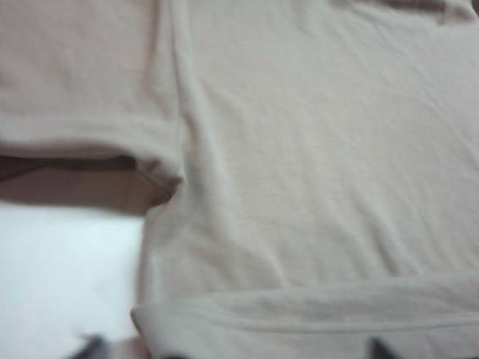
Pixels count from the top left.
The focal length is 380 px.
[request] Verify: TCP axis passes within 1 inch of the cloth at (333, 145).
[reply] No.
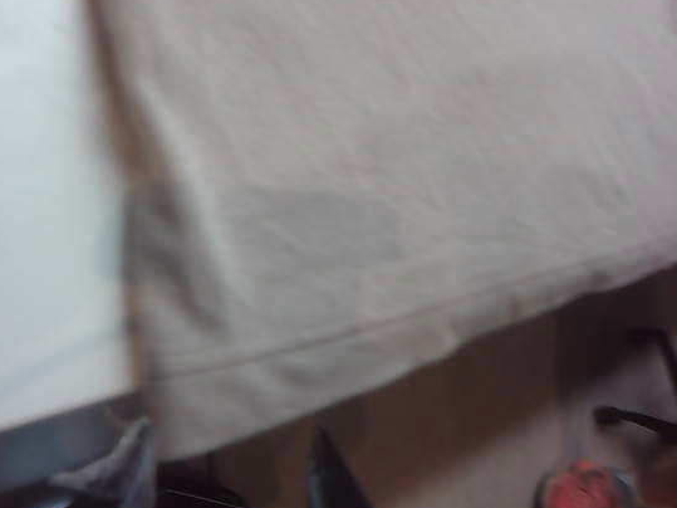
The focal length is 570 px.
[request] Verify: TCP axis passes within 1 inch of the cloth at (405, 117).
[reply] No.
